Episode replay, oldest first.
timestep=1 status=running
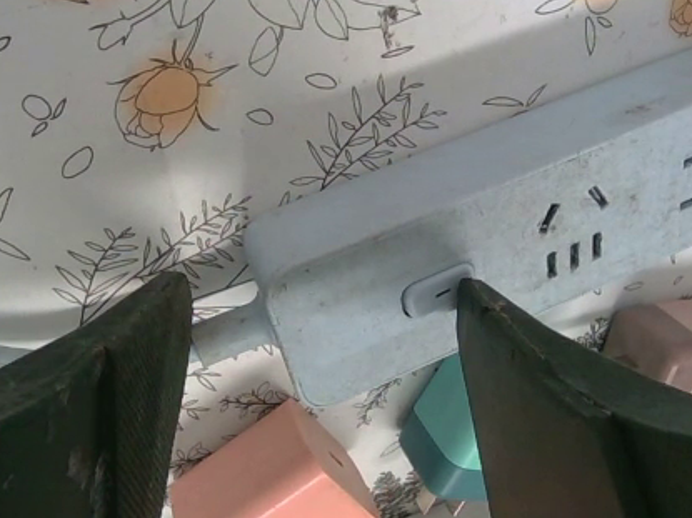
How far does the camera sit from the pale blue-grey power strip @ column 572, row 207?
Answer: 0.152 m
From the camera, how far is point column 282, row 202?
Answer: 0.156 m
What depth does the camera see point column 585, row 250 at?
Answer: 0.161 m
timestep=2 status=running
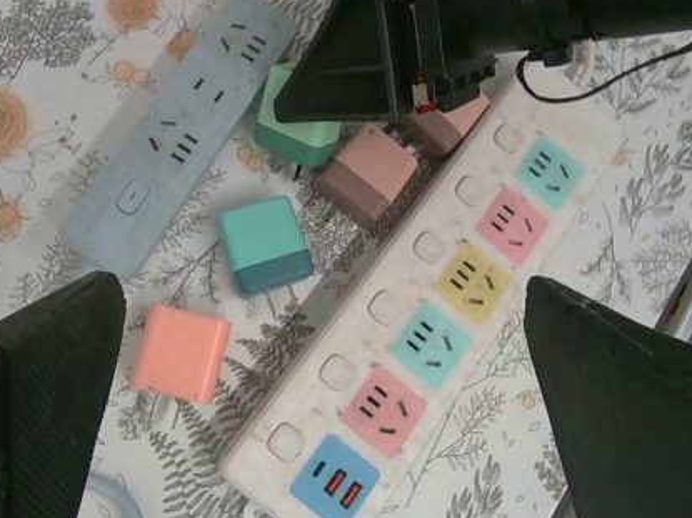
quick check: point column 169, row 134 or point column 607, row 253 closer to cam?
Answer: Point column 169, row 134
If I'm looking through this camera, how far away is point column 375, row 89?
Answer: 0.305 m
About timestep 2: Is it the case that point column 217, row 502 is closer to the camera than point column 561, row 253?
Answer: Yes
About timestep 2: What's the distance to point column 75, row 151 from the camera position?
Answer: 0.350 m
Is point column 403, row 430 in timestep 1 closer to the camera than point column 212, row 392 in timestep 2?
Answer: Yes
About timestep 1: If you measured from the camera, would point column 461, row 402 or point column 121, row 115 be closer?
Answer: Point column 121, row 115
